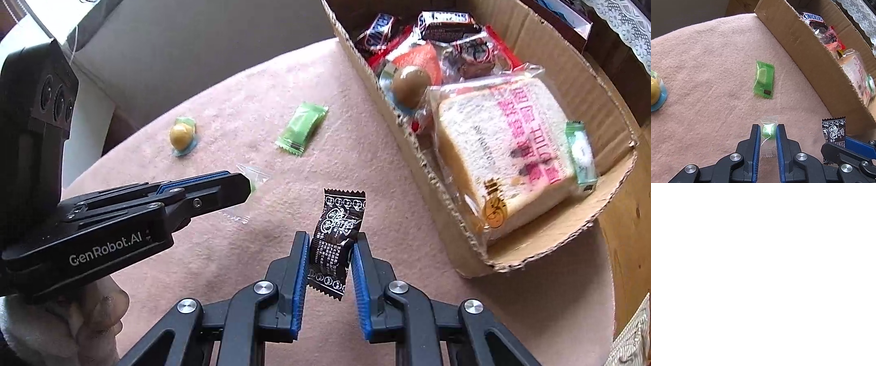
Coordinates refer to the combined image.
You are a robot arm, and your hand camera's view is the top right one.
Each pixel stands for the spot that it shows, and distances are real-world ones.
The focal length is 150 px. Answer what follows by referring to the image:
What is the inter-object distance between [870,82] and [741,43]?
0.792 ft

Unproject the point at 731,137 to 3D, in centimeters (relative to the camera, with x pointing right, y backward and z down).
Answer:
(-3.1, -13.6, 4.4)

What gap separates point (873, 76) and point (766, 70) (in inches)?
10.06

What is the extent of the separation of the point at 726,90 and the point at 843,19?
283mm

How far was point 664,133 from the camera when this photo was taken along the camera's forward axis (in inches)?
4.28

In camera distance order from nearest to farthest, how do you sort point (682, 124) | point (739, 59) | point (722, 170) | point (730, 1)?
point (722, 170)
point (682, 124)
point (739, 59)
point (730, 1)

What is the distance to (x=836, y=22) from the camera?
272 millimetres

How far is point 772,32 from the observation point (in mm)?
214

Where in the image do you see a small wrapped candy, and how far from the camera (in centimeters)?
(769, 131), 12.1 centimeters

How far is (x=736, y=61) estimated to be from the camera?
171mm

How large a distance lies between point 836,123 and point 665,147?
173 millimetres

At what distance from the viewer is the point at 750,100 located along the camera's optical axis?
0.160 metres

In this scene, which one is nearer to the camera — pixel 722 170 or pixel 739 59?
pixel 722 170

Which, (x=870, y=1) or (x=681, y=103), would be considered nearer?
(x=681, y=103)

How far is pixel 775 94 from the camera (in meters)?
0.177

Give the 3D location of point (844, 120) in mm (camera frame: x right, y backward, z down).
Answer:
(88, -140, 32)

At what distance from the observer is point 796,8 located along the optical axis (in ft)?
0.935

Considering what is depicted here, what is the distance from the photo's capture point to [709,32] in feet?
0.554
